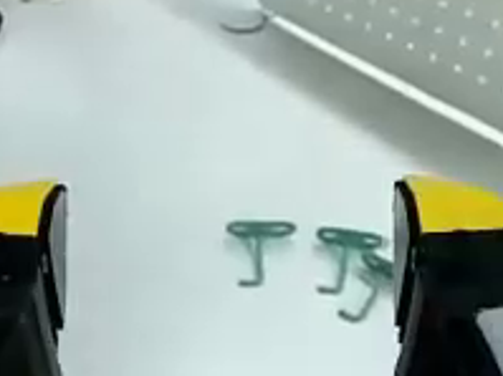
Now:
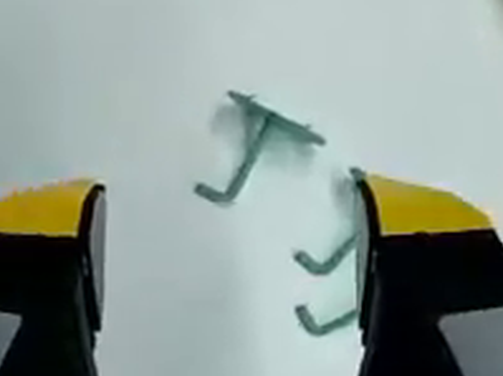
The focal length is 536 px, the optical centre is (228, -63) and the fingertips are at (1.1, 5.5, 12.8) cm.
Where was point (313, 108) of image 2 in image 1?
[279, 214]
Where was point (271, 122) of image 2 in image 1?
[259, 234]
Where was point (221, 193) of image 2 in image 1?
[254, 280]
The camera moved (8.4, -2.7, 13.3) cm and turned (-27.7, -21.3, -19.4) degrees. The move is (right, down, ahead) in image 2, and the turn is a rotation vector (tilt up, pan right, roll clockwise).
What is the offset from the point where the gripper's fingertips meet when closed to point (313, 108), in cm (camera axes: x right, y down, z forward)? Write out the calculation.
Match in image 1: (279, 214)
Lens distortion: too large to triangulate
Estimated depth ~ 21.8 cm
Right of the camera ~ 3.6 cm
Down from the camera ~ 7.3 cm
From the fingertips = (right, down, depth) - fingertips = (3.6, 7.3, 21.8) - (1.1, 5.5, 12.8) = (2.5, 1.8, 9.0) cm
Between the fingers? no
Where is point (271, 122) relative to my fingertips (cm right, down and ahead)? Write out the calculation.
Match in image 1: (259, 234)
Lens distortion: too large to triangulate
Estimated depth ~ 20.1 cm
Right of the camera ~ 1.7 cm
Down from the camera ~ 7.3 cm
From the fingertips = (right, down, depth) - fingertips = (1.7, 7.3, 20.1) - (1.1, 5.5, 12.8) = (0.6, 1.8, 7.3) cm
Between the fingers? no
